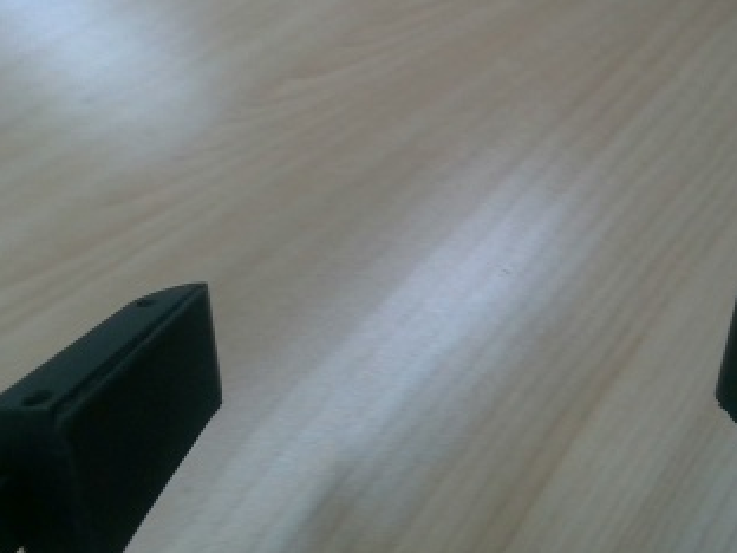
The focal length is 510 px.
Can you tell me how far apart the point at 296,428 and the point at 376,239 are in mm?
71

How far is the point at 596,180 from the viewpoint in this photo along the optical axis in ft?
0.631

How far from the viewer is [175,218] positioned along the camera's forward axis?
0.199 metres

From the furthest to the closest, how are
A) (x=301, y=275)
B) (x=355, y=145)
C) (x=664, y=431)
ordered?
(x=355, y=145) > (x=301, y=275) > (x=664, y=431)

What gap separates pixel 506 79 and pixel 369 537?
7.45 inches

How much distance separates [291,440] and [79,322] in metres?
0.084

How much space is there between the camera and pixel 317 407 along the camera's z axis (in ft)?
0.525

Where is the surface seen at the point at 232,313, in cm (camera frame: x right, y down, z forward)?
(-4.5, 1.2, 17.8)

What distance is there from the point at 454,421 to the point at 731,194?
141mm

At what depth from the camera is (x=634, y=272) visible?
0.566ft

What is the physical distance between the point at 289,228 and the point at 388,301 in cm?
4.8

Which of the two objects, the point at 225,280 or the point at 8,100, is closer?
the point at 225,280

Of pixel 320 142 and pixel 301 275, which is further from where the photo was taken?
pixel 320 142

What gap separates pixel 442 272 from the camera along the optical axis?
179 millimetres

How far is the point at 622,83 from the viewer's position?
217 mm

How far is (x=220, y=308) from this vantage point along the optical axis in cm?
17.9

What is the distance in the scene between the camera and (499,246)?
182mm

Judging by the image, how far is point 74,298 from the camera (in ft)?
0.609

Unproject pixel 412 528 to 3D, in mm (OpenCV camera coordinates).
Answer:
(12, 70, 142)

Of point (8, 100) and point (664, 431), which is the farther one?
point (8, 100)

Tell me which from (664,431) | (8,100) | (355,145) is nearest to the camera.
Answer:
(664,431)

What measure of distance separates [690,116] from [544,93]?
6.3 cm

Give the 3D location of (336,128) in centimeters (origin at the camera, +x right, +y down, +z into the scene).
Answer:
(-1.3, -6.1, 21.5)
